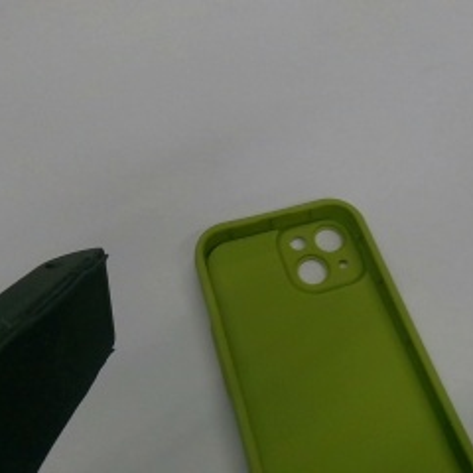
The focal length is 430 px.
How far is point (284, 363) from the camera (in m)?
0.169
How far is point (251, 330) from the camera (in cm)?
17.4
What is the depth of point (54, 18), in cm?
26.8
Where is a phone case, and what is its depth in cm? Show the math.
Pixel: (330, 363)
Endpoints: (225, 383), (415, 330)
Span in the image = √((415 − 225)² + (383 − 330)²) = 197 px
True span ≈ 7.8 cm
Distance from the camera = focal length × true span / span in the image = 430 × 7.8 / 197 = 17.0 cm
